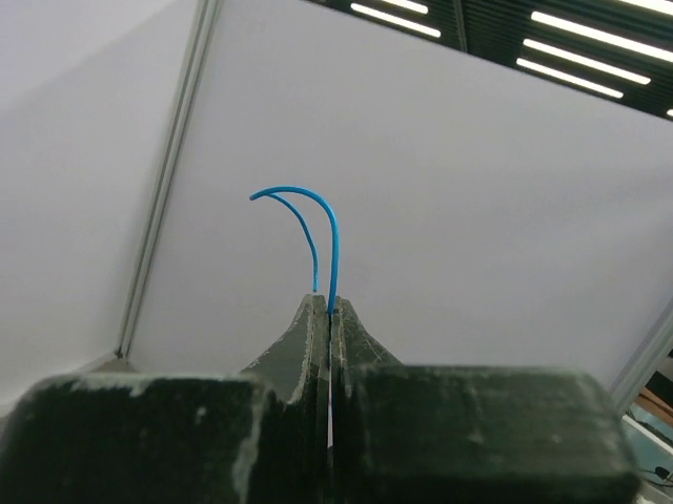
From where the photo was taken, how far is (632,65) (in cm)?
255.5

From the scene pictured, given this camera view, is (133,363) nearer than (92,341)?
No

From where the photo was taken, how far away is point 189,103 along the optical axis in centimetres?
90.0

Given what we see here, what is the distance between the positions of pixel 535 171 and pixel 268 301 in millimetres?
601

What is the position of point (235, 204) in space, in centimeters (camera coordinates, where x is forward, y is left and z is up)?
(91.5, 22.7, 11.1)

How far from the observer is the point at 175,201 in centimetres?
96.6

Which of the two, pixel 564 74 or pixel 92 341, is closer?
pixel 92 341

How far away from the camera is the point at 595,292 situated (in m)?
0.714

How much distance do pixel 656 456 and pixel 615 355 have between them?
0.272 m

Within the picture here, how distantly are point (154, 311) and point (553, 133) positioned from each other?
3.184 feet

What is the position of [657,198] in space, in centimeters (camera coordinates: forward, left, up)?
(65.9, -51.7, 8.9)

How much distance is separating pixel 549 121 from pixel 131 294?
99.6 cm

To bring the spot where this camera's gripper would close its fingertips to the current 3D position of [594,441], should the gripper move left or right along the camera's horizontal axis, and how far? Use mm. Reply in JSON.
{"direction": "right", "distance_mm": 23}

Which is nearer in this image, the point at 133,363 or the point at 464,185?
the point at 464,185

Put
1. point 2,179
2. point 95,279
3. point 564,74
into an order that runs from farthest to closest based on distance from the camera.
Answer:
point 564,74 > point 95,279 > point 2,179

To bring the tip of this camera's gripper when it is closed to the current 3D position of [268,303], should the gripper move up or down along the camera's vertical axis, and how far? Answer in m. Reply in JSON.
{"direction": "down", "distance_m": 0.094}

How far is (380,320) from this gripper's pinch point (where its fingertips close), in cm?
72.2

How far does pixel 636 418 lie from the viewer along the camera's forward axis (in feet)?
2.777

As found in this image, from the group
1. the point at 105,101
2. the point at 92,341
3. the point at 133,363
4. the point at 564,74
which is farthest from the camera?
the point at 564,74

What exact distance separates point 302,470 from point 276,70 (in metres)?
0.872

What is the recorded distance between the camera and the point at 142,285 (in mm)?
1030

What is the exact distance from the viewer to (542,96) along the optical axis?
68.6 centimetres

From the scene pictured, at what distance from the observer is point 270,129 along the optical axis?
0.854 metres

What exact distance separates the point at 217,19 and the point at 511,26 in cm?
273.4

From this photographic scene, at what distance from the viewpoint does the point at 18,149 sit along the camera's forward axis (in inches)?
25.07

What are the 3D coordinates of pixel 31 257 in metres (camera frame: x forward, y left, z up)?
(0.738, 0.555, -0.006)

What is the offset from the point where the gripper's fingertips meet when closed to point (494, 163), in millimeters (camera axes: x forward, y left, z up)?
(579, -282, 180)
